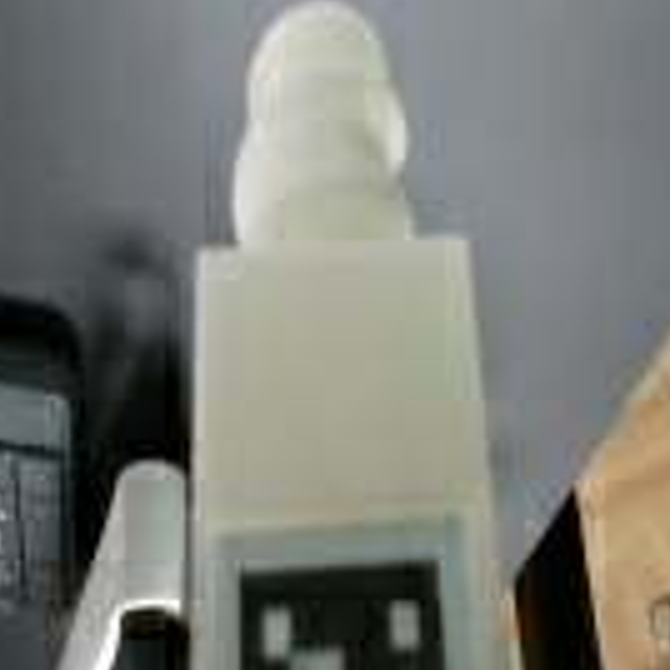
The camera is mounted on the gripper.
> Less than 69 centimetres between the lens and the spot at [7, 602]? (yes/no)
yes
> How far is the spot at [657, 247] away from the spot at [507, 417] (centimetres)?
7.7
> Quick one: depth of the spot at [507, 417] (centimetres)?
35.7
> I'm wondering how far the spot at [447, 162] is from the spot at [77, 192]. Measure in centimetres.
13.0
